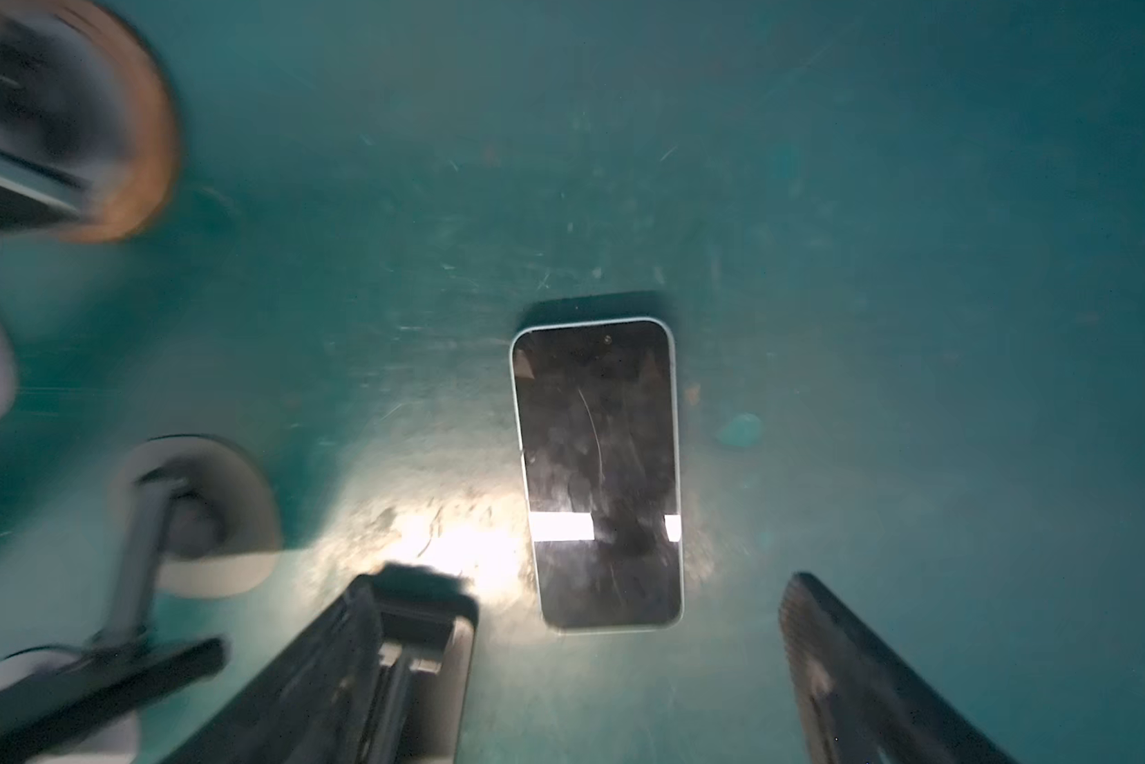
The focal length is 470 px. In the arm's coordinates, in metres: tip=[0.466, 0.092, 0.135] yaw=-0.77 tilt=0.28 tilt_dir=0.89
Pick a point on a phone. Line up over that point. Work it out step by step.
Phone: at (592, 373)
Where the gripper would land: (572, 401)
Error right in the image ≈ 0.009 m
Error up in the image ≈ 0.013 m
Image right, in the arm's axes = (cos(yaw), sin(yaw)) = (cos(-0.77), sin(-0.77)) = (0.718, -0.696)
Image up, in the arm's axes = (-sin(yaw), cos(yaw)) = (0.696, 0.718)
Move = error right × image right + error up × image up = 0.009 × (0.718, -0.696) + 0.013 × (0.696, 0.718) = (0.016, 0.003) m
Target = tip + move = (0.466, 0.092) + (0.016, 0.003) = (0.482, 0.095) m
Distance to move = √(0.016² + 0.003²) = 0.016 m
Already lined up (within 0.02 m)? 0.016 < 0.02, so yes
